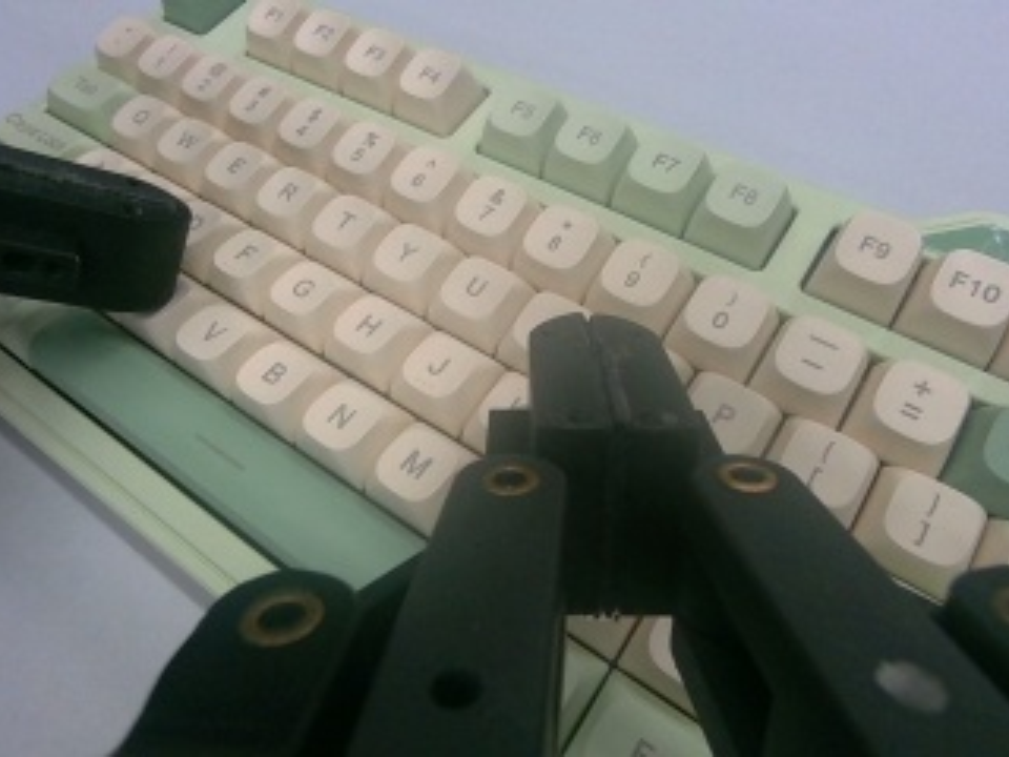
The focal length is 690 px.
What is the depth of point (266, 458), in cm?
13.1
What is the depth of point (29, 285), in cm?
12.8
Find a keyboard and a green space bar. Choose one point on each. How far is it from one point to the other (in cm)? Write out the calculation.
Keyboard: at (953, 361), depth ~ 13.1 cm
Green space bar: at (266, 490), depth ~ 12.7 cm
Offset in the image plane ~ 13.2 cm
Depth offset = 13.1 - 12.7 = 0.4 cm
Distance = sqrt(offset in the image plane**2 + depth offset**2) = sqrt(13.2**2 + 0.4**2) = 13.2 cm
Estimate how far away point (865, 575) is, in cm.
5.3
